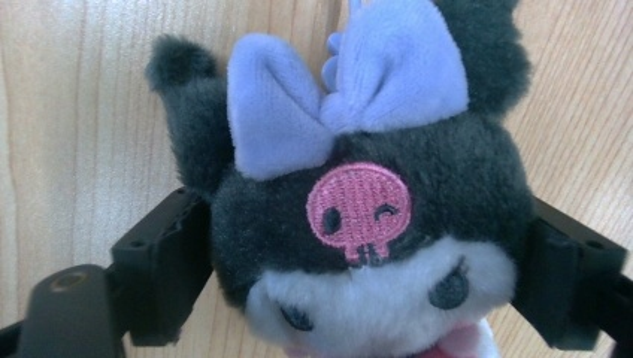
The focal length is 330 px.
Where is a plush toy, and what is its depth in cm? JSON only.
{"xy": [357, 178], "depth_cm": 6.2}
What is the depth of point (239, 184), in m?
0.07
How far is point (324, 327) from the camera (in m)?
0.07
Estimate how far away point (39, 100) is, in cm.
9.6
